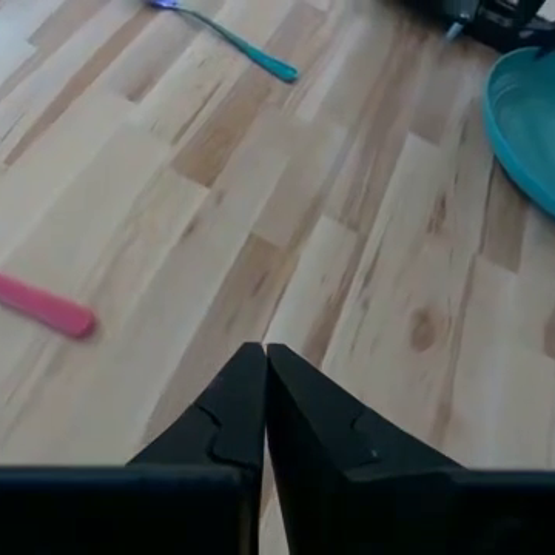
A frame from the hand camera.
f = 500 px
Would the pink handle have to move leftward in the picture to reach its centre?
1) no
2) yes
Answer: 1)
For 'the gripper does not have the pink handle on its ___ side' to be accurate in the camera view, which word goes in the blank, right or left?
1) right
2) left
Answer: 1)
